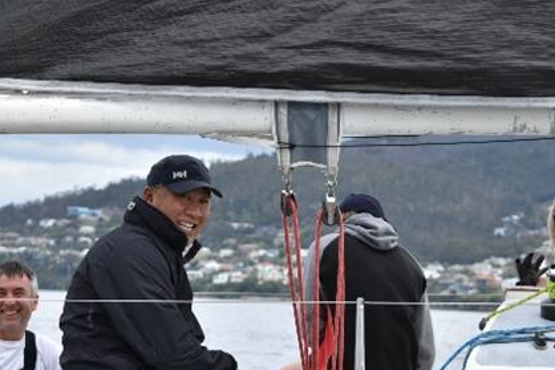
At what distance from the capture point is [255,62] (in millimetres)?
9789

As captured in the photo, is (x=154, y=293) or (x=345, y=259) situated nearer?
(x=154, y=293)

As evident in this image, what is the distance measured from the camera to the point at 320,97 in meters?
9.78

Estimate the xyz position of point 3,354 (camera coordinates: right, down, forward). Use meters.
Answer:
(-1.00, 0.62, 10.18)

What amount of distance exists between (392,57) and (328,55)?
223mm

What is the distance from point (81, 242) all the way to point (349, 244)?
11.2 meters

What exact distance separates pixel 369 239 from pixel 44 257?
13.3 meters

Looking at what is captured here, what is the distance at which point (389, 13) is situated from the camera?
9.79 m

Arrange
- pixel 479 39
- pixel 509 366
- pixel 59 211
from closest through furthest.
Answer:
pixel 509 366, pixel 479 39, pixel 59 211

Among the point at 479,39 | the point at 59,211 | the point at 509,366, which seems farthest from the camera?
the point at 59,211

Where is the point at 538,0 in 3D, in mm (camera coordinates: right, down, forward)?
(911, -645, 9783)

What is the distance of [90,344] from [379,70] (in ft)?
6.25

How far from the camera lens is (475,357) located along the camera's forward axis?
26.7 feet

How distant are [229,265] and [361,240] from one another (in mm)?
8707

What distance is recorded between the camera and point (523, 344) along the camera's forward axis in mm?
8342

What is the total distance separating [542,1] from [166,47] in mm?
1326

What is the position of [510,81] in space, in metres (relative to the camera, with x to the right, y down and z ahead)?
(0.81, -0.36, 9.78)

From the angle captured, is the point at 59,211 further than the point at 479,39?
Yes

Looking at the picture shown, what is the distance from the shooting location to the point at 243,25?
9.86 metres

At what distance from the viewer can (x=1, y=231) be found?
31.7 m

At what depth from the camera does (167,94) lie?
32.3 ft

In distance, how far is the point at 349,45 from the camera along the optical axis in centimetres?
976

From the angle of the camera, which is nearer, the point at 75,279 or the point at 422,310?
the point at 75,279
